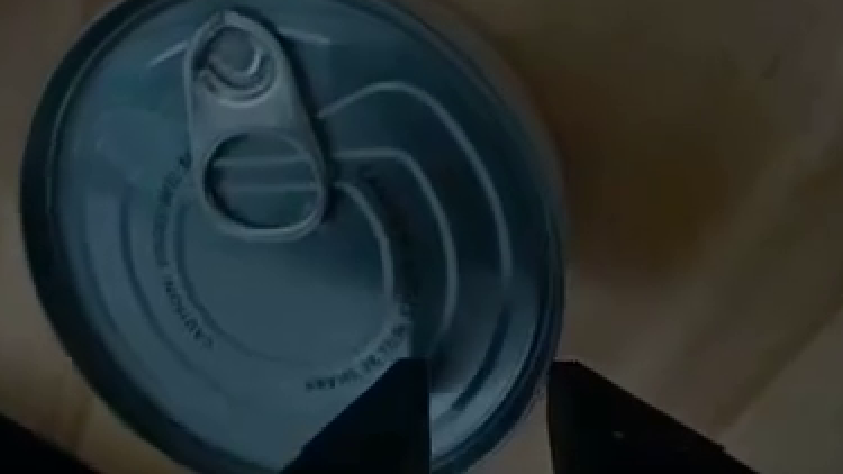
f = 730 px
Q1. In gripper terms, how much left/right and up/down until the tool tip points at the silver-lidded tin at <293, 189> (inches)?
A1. 1.3 inches to the left / 1.0 inches up.

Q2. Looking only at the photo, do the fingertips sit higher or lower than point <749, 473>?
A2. Higher.

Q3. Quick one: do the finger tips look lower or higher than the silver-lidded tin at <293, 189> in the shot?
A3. Lower.

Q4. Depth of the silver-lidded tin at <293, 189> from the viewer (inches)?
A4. 4.8 inches.

